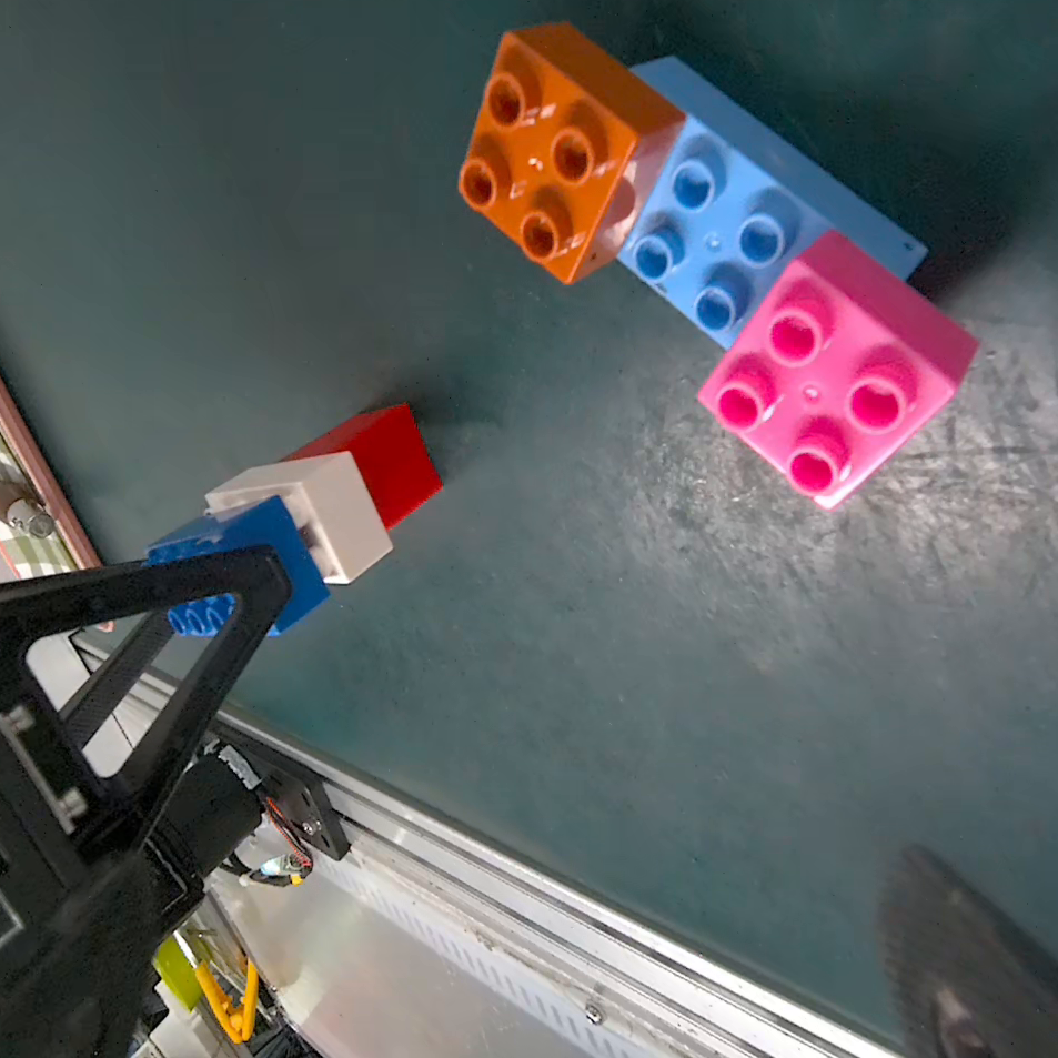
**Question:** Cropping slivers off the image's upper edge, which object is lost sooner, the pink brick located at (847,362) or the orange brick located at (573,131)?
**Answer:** The orange brick.

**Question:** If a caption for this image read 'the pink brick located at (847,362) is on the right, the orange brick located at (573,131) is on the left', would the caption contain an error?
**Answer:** No.

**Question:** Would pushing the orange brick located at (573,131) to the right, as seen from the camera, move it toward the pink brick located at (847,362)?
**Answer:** Yes.

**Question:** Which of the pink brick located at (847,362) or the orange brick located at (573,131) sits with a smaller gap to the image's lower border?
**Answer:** The pink brick.

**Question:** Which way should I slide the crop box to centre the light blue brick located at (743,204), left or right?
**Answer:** Right.

